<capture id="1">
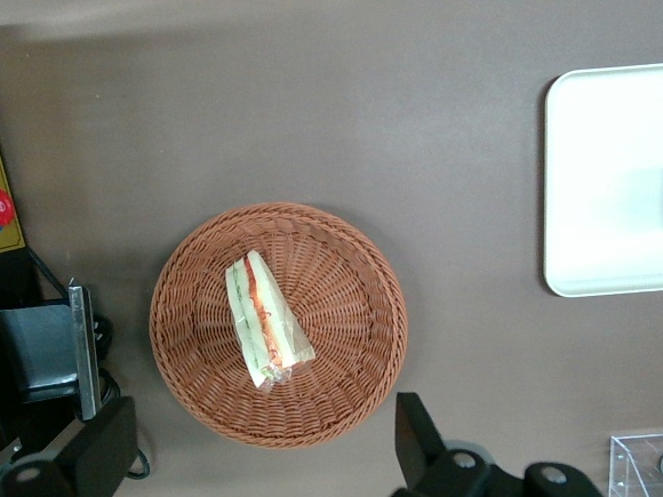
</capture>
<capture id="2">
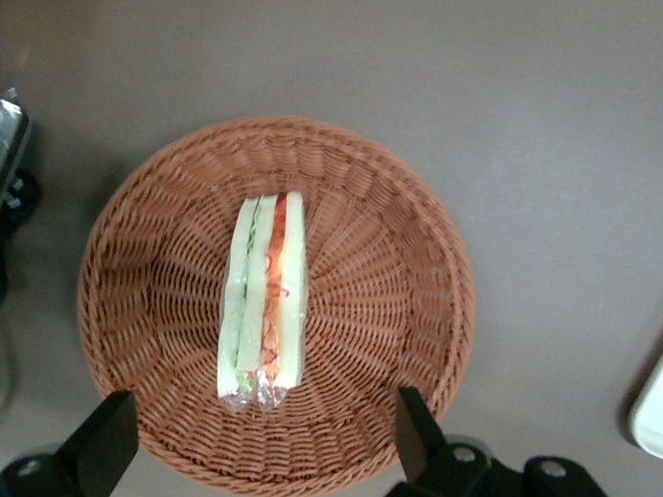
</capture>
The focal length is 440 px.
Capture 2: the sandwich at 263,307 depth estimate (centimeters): 28
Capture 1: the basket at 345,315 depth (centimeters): 54
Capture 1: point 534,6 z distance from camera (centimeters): 50
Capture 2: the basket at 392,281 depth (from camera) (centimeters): 36
